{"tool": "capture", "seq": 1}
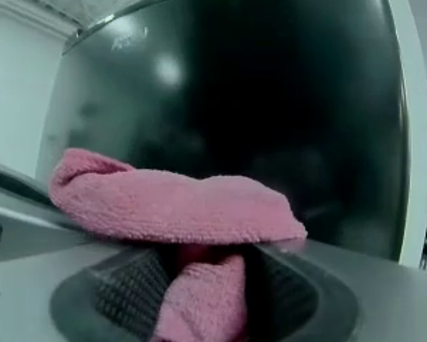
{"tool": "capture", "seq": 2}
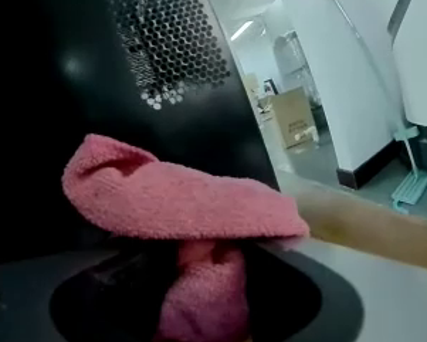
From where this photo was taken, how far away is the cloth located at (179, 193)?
The camera is 0.1 meters from the cloth located at (179, 193).
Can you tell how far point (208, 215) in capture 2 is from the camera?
Somewhere near 0.1 meters.
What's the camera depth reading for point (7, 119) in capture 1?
About 2.1 meters from the camera.
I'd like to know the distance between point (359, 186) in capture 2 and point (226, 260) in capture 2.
1.2 meters
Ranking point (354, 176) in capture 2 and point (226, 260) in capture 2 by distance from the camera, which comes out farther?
Looks like point (354, 176) in capture 2.
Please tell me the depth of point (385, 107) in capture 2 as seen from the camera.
The depth is 1.0 meters.
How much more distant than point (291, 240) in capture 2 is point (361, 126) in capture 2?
Just about 0.9 meters.
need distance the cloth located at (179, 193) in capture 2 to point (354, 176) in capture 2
It's about 1.2 meters.
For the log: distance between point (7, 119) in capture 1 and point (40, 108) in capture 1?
Best guess: 0.5 meters.
